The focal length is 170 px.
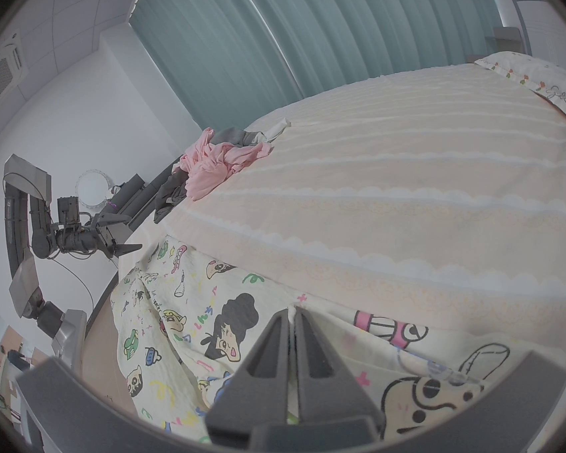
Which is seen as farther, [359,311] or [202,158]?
[202,158]

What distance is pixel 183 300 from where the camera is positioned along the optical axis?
0.18 m

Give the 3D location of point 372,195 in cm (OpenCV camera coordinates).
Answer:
(9.3, -3.2, 16.4)

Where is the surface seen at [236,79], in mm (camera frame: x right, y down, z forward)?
(-481, -1471, 1370)

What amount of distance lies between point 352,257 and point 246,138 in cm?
53.6

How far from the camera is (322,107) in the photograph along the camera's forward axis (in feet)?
1.92

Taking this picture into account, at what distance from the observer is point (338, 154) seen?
0.25 meters

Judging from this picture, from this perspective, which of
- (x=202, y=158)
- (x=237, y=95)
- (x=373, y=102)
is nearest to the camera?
(x=373, y=102)

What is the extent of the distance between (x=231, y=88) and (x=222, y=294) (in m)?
2.08

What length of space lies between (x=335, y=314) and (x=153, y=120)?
2760 millimetres

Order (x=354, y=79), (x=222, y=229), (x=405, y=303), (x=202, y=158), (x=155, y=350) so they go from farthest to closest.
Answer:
1. (x=354, y=79)
2. (x=202, y=158)
3. (x=222, y=229)
4. (x=155, y=350)
5. (x=405, y=303)

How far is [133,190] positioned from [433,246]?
2.60 m

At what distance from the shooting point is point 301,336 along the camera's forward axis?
67 mm

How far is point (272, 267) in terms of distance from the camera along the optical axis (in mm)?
170

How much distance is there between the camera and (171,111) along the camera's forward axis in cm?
181.5

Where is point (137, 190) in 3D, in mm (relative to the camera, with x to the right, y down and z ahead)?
(-1864, -441, 1774)

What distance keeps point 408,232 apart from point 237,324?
0.510 ft

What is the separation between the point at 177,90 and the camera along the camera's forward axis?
5.633 ft

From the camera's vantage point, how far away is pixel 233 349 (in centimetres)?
11.5

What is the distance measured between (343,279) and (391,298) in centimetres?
3.8

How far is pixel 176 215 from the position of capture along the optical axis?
49.4cm

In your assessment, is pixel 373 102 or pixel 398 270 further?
pixel 373 102
